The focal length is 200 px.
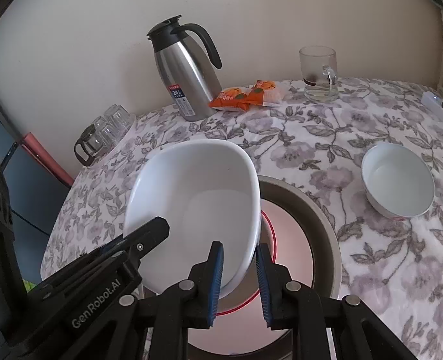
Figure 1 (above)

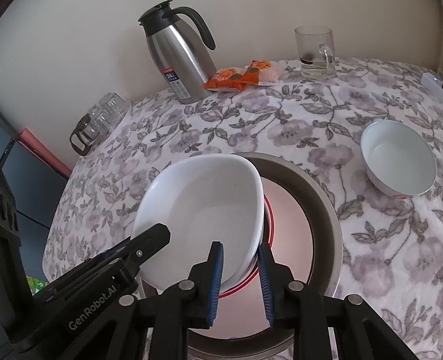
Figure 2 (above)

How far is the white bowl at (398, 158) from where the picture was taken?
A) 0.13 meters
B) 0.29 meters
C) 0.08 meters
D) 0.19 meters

D

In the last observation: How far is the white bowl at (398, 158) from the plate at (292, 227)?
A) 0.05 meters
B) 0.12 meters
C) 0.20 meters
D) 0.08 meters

C

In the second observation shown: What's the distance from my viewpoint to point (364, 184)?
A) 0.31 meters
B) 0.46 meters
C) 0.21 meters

C

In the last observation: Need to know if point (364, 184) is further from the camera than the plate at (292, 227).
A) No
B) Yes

B

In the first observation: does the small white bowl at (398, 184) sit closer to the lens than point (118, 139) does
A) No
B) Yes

B

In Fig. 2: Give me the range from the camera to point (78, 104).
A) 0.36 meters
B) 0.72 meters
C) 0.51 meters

B

